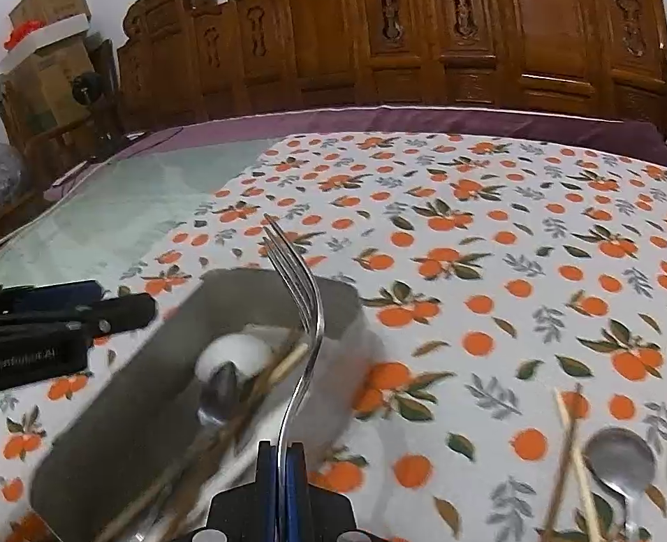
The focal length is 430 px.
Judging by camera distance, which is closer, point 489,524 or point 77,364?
point 77,364

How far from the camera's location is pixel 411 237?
15.41 inches

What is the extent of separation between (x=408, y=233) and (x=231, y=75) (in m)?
1.359

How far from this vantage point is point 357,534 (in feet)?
0.242

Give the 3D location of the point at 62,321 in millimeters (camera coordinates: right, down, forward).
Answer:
(-107, 16, 146)

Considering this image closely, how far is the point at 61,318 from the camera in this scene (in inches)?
5.85

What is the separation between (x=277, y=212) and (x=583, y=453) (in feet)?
1.286

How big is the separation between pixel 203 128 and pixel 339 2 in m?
0.670

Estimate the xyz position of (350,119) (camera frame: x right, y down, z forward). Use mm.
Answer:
(56, -424, 1149)

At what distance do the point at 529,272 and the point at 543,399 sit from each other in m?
0.126

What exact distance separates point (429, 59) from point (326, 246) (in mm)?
997

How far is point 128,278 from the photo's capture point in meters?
0.432

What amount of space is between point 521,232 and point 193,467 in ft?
1.096

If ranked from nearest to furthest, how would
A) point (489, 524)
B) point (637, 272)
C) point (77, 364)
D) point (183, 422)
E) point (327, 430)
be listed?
point (77, 364)
point (489, 524)
point (327, 430)
point (183, 422)
point (637, 272)

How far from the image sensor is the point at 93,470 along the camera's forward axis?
0.694ft

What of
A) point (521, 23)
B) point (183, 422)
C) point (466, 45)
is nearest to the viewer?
point (183, 422)

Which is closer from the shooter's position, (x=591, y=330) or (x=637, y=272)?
(x=591, y=330)

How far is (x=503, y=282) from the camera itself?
0.320 m

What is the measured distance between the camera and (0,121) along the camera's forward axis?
5.309 feet

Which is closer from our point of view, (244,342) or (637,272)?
(244,342)

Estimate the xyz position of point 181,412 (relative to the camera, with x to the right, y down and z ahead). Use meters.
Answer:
(-0.101, 0.093, 0.263)

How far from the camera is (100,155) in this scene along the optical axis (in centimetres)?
160.0

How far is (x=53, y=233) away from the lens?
2.182 feet
